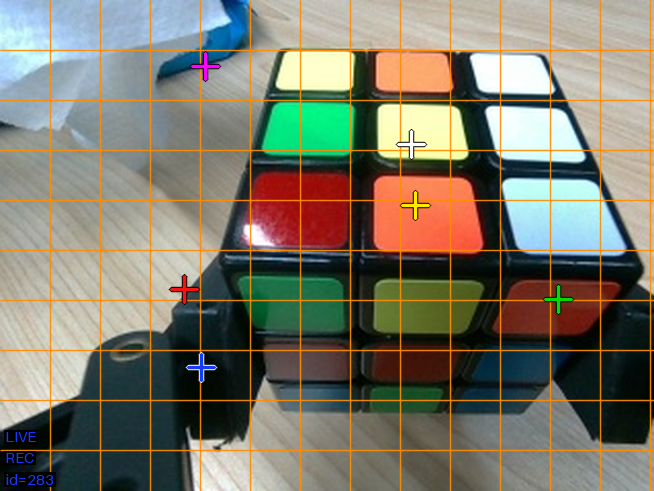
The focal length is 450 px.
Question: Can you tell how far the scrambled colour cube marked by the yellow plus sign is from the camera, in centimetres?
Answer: 6.7 cm

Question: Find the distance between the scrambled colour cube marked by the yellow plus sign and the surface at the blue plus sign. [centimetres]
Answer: 4.2 cm

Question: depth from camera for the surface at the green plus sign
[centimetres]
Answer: 6.4 cm

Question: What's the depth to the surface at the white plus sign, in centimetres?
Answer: 7.5 cm

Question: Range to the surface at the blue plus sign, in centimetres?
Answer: 7.1 cm

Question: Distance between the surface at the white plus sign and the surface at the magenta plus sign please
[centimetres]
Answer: 27.0 cm

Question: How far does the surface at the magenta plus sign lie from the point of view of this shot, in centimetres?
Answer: 30.5 cm

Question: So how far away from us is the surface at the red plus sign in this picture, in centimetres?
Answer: 18.7 cm

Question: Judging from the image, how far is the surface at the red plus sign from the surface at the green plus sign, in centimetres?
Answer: 15.5 cm

